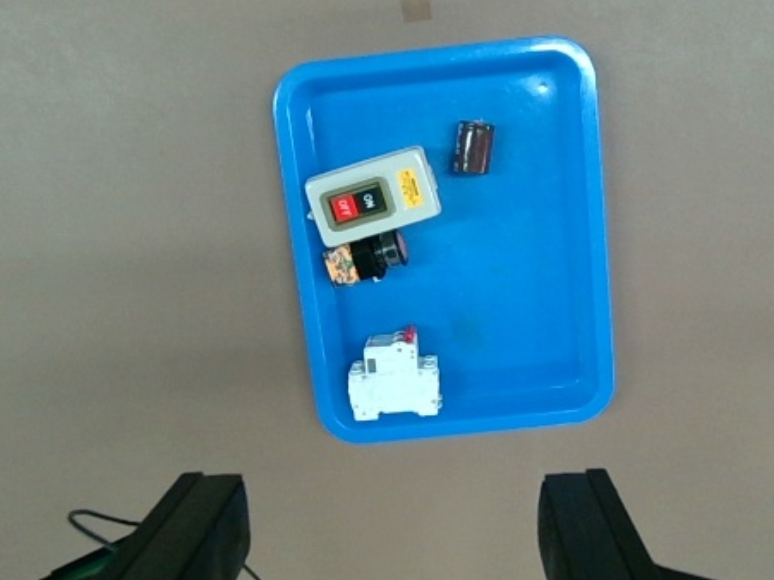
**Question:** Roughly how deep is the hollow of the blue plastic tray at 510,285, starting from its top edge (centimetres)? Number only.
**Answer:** 3.3

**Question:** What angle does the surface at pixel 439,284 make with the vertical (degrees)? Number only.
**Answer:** 90

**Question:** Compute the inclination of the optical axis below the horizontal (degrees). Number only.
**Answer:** 75

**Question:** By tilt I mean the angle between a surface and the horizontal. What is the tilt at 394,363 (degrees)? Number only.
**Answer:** 4

